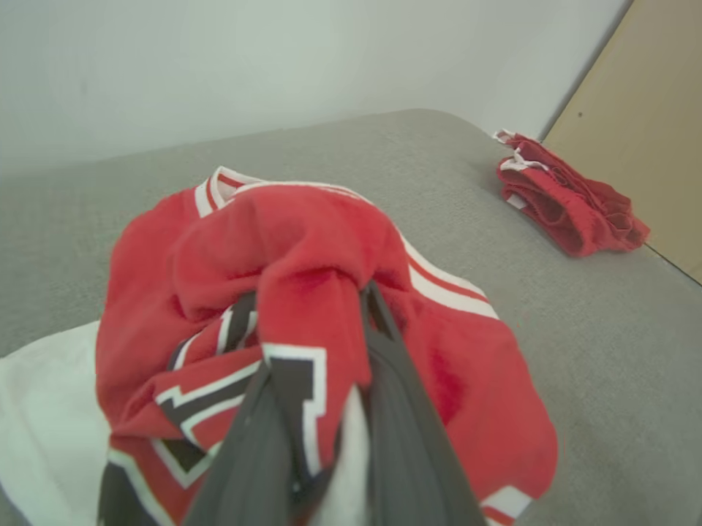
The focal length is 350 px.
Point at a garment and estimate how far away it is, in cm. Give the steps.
Location: (572, 203)
Endpoints: (545, 229), (578, 173)
Apparent span = sqrt((578 - 545)^2 + (229 - 173)^2) = 65 px
Actual span: about 6.0 cm
Distance = focal length * actual span / apparent span = 350 * 6.0 / 65 = 32.3 cm
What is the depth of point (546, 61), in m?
0.85
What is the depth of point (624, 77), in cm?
90.6
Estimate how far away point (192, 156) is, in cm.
31.8
